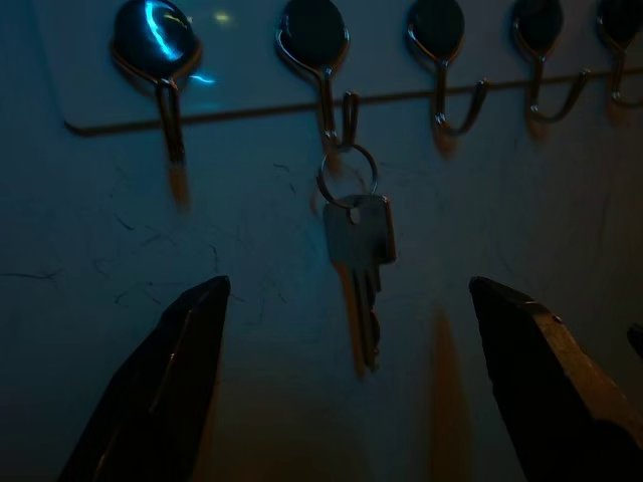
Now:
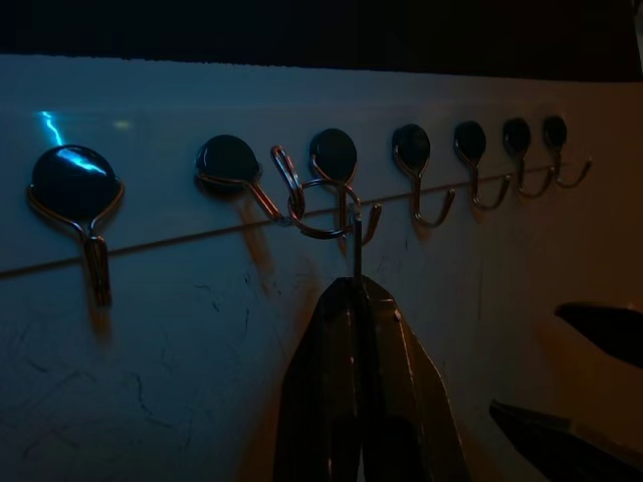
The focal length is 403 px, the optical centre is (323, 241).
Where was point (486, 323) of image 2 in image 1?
[604, 249]
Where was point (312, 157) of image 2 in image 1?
[410, 27]
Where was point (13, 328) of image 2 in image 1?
[102, 184]
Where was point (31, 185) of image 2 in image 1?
[114, 37]
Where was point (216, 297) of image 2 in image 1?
[294, 177]
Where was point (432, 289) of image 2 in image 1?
[541, 200]
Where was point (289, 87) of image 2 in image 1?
out of view
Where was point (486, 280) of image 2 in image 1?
[613, 198]
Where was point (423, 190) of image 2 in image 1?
[546, 78]
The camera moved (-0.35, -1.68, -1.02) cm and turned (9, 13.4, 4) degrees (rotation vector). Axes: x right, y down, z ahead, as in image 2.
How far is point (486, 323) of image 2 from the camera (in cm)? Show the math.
Same point in image 1: (604, 249)
Lens distortion: small
Without the rotation = (604, 249) rotated by (-9, -13.4, -4) degrees = (486, 294)
Shift in y = 294 - 323 = -29 px
Pixels from centre = 294 - 241 = 53 px
Depth = (focal length * move down - pixels from centre * move ahead) / shift = (403 * (-1.68) - 53 * (-1.02)) / (-29) = (-677.04 - (-54.06)) / (-29) = -622.98 / (-29) = 21.5 cm
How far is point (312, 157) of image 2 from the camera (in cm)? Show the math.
Same point in image 1: (410, 27)
Lens distortion: small
Without the rotation = (410, 27) rotated by (-9, -13.4, -4) degrees = (300, 104)
Shift in y = 104 - 157 = -53 px
Pixels from centre = 104 - 241 = -137 px
Depth = (focal length * move down - pixels from centre * move ahead) / shift = (403 * (-1.68) - (-137) * (-1.02)) / (-53) = (-677.04 - 139.74) / (-53) = -816.78 / (-53) = 15.4 cm
